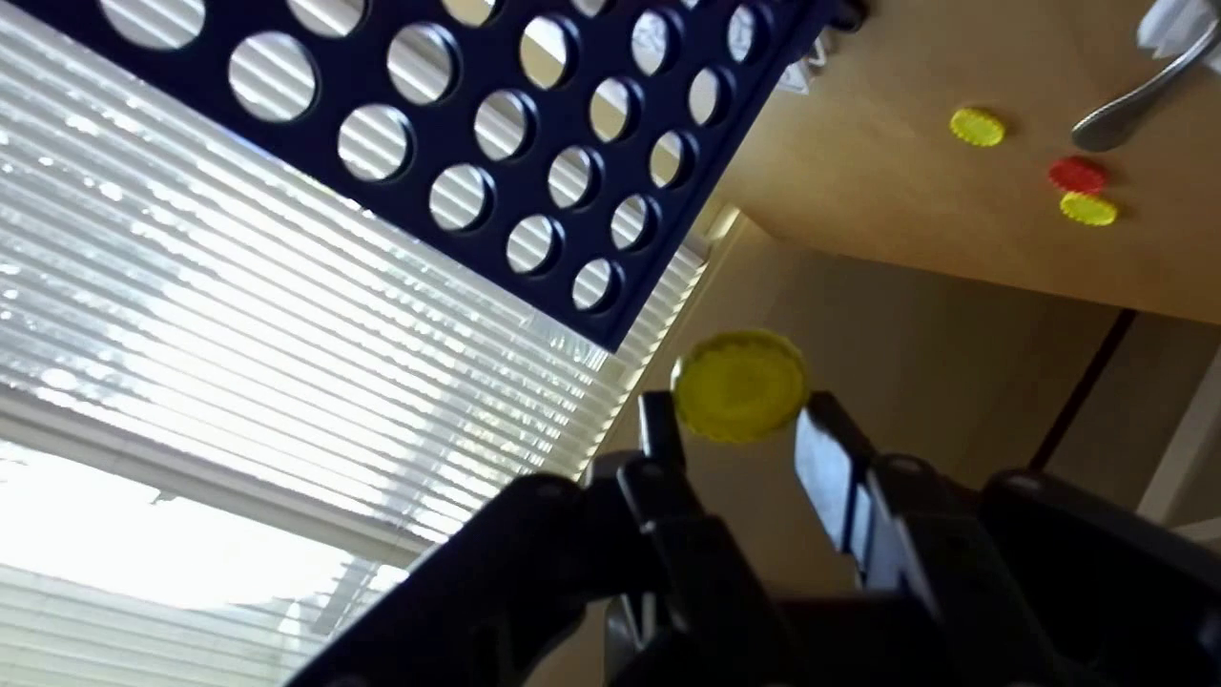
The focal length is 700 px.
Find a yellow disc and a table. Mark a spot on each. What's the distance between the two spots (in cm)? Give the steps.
Yellow disc: at (741, 385), depth ≈ 15.4 cm
Table: at (886, 172), depth ≈ 59.4 cm
Offset in the image plane ≈ 25.6 cm
Depth offset = 59.4 − 15.4 = 44.0 cm
Distance = √(offset in the image plane² + depth offset²) = √(25.6² + 44.0²) = 50.9 cm
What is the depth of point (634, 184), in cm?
29.4
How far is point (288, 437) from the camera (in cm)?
84.3
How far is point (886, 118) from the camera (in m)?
0.511
